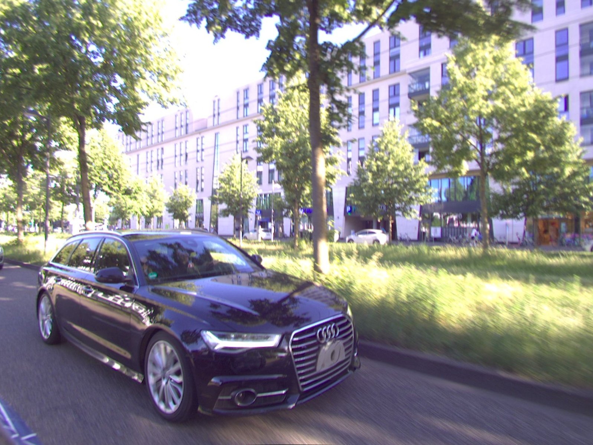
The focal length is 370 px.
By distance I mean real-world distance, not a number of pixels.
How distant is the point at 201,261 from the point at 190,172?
7088 cm

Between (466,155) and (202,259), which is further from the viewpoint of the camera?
(466,155)

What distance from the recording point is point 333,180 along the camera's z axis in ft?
66.7

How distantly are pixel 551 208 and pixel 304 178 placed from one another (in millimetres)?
16186

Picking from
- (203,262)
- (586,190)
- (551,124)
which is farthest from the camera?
(586,190)

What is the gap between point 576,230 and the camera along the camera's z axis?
3318 cm

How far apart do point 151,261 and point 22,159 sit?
1948 cm

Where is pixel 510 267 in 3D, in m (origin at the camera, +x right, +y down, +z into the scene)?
(7.32, 1.51, 12.78)

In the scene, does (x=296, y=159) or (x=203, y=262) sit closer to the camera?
(x=203, y=262)

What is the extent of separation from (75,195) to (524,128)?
50.2 meters

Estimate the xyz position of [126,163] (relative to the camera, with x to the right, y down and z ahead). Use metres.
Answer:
(-20.13, -6.80, 43.59)

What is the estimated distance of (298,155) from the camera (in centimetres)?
1938

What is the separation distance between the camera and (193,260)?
5.13 meters

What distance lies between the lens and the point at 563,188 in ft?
71.5

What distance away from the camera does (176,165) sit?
75822 mm

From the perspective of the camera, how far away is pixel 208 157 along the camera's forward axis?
6875 centimetres

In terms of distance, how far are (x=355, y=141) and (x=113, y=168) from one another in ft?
130

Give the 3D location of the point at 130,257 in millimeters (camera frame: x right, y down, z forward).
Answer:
(-2514, 520, 5556)

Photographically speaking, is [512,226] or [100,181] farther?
[100,181]

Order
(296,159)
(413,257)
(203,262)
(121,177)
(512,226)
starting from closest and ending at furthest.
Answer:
(203,262) < (413,257) < (296,159) < (512,226) < (121,177)

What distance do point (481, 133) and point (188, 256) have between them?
13613mm

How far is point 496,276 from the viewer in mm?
10843

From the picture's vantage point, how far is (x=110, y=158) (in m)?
39.4
